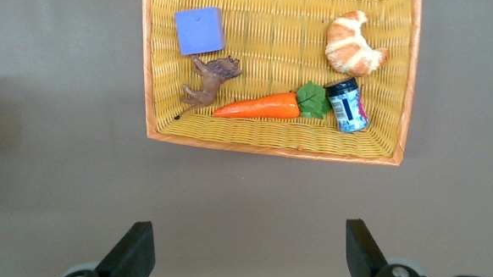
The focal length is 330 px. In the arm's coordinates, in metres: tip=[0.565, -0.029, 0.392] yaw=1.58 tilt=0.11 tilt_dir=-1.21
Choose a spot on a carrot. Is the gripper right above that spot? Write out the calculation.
Carrot: at (281, 104)
Spot straight below the gripper: (286, 109)
Offset right in the image: about -0.007 m
Offset up in the image: about 0.007 m
Image right, in the arm's axes = (cos(yaw), sin(yaw)) = (cos(1.58), sin(1.58)) = (-0.009, 1.000)
Image up, in the arm's axes = (-sin(yaw), cos(yaw)) = (-1.000, -0.009)
Move = offset right * image right + offset up * image up = -0.007 * (-0.009, 1.000) + 0.007 * (-1.000, -0.009) = (-0.007, -0.007) m
Goal = tip + move = (0.565, -0.029) + (-0.007, -0.007) = (0.558, -0.036) m
Distance to move = sqrt((-0.007)^2 + (-0.007)^2) = 0.010 m
Lined up (within 0.02 m)? 0.010 < 0.02, so yes
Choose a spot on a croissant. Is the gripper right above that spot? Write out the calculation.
Croissant: at (349, 53)
Spot straight below the gripper: (286, 109)
Offset right in the image: about 0.094 m
Offset up in the image: about 0.084 m
Image right, in the arm's axes = (cos(yaw), sin(yaw)) = (cos(1.58), sin(1.58)) = (-0.009, 1.000)
Image up, in the arm's axes = (-sin(yaw), cos(yaw)) = (-1.000, -0.009)
Move = offset right * image right + offset up * image up = 0.094 * (-0.009, 1.000) + 0.084 * (-1.000, -0.009) = (-0.085, 0.093) m
Goal = tip + move = (0.565, -0.029) + (-0.085, 0.093) = (0.480, 0.064) m
Distance to move = sqrt((-0.085)^2 + 0.093^2) = 0.126 m
Lined up (within 0.02 m)? 0.126 >= 0.02, so no
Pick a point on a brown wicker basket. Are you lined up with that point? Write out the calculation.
Brown wicker basket: at (279, 2)
Spot straight below the gripper: (286, 109)
Offset right in the image: about -0.010 m
Offset up in the image: about 0.166 m
Image right, in the arm's axes = (cos(yaw), sin(yaw)) = (cos(1.58), sin(1.58)) = (-0.009, 1.000)
Image up, in the arm's axes = (-sin(yaw), cos(yaw)) = (-1.000, -0.009)
Move = offset right * image right + offset up * image up = -0.010 * (-0.009, 1.000) + 0.166 * (-1.000, -0.009) = (-0.166, -0.011) m
Goal = tip + move = (0.565, -0.029) + (-0.166, -0.011) = (0.399, -0.040) m
Distance to move = sqrt((-0.166)^2 + (-0.011)^2) = 0.166 m
Lined up (within 0.02 m)? 0.166 >= 0.02, so no
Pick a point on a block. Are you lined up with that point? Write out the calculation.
Block: at (200, 31)
Spot straight below the gripper: (286, 109)
Offset right in the image: about -0.122 m
Offset up in the image: about 0.118 m
Image right, in the arm's axes = (cos(yaw), sin(yaw)) = (cos(1.58), sin(1.58)) = (-0.009, 1.000)
Image up, in the arm's axes = (-sin(yaw), cos(yaw)) = (-1.000, -0.009)
Move = offset right * image right + offset up * image up = -0.122 * (-0.009, 1.000) + 0.118 * (-1.000, -0.009) = (-0.117, -0.123) m
Goal = tip + move = (0.565, -0.029) + (-0.117, -0.123) = (0.448, -0.152) m
Distance to move = sqrt((-0.117)^2 + (-0.123)^2) = 0.170 m
Lined up (within 0.02 m)? 0.170 >= 0.02, so no
